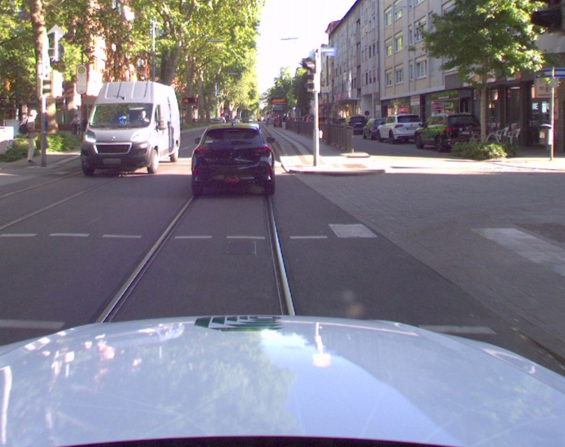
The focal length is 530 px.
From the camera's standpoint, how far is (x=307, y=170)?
14.2 meters

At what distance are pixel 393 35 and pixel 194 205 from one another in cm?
4190

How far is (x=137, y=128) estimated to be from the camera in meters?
14.1

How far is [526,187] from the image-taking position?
11.7m

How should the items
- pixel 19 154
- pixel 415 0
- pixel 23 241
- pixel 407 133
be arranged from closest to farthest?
1. pixel 23 241
2. pixel 19 154
3. pixel 407 133
4. pixel 415 0

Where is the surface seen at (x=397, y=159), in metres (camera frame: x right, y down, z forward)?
(3.79, -2.18, 18.21)

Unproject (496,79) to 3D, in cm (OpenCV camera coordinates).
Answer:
(929, -631, 2349)

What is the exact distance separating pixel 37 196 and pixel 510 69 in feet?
51.6

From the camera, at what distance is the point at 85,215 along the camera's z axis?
323 inches

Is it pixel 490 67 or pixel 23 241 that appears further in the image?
pixel 490 67

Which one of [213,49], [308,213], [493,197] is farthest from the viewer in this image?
[213,49]

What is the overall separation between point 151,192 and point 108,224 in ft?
11.5

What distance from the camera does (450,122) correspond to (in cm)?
2259

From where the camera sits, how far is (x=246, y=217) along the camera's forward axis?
8.33 m

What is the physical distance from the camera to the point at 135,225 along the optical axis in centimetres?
761

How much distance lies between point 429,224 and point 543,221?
166 centimetres

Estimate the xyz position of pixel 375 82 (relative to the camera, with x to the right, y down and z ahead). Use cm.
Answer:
(957, -1458, 5470)

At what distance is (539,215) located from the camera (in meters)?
8.48

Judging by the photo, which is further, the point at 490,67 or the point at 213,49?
the point at 213,49

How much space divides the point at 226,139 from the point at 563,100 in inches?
644

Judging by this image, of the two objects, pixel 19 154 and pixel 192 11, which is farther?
pixel 192 11

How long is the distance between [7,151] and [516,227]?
17510 millimetres

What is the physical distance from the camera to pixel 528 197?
1029cm
